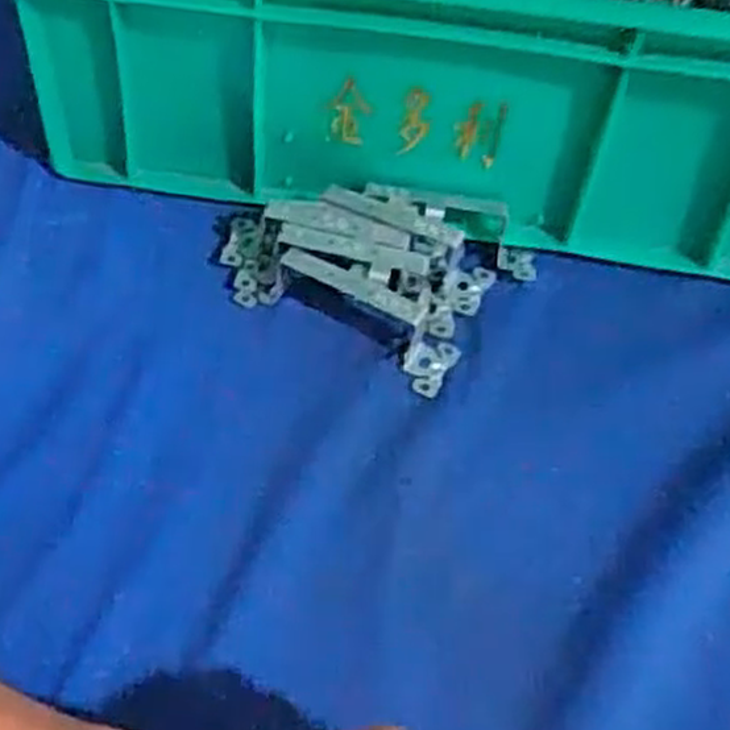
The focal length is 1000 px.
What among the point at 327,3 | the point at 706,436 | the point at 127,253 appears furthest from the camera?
the point at 127,253

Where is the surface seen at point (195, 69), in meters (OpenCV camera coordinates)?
(-0.080, -0.140, 0.456)

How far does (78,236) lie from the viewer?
0.502 meters

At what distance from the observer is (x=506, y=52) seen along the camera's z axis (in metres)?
0.422

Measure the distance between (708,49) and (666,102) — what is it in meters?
0.037

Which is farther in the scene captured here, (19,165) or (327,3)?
(19,165)

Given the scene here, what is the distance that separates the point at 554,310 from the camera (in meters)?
0.490

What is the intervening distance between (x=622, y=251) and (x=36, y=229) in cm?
29.8

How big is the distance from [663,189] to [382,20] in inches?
6.30

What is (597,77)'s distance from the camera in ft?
1.420

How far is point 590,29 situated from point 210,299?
0.211 m

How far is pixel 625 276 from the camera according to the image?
507 millimetres

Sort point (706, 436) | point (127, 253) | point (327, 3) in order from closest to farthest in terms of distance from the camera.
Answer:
1. point (327, 3)
2. point (706, 436)
3. point (127, 253)

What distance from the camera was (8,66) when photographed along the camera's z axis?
555 millimetres

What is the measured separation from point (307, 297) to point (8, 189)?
0.179 metres

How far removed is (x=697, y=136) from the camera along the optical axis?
45.5 centimetres

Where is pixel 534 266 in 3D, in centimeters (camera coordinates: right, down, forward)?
(8.3, -5.0, 50.6)

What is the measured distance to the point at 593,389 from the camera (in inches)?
18.21

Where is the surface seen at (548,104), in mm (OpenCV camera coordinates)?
(82, -118, 449)

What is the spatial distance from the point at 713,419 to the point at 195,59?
281 millimetres

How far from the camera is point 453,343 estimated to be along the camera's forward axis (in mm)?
472

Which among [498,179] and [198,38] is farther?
[498,179]
